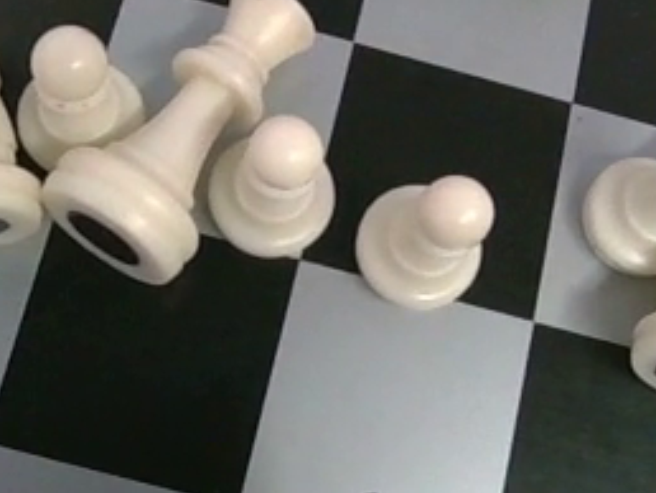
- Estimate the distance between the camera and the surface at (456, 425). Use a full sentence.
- The distance from the camera to the surface at (456, 425) is 12.6 cm.
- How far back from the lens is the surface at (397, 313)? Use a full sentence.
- The z-distance from the camera to the surface at (397, 313) is 12.8 cm.
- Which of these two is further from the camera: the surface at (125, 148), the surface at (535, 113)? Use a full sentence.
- Of the surface at (125, 148) and the surface at (535, 113), the one farther from the camera is the surface at (535, 113).
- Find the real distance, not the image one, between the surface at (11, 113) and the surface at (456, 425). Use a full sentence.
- The estimated distance from the surface at (456, 425) to the surface at (11, 113) is 6.9 cm.
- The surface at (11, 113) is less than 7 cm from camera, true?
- no
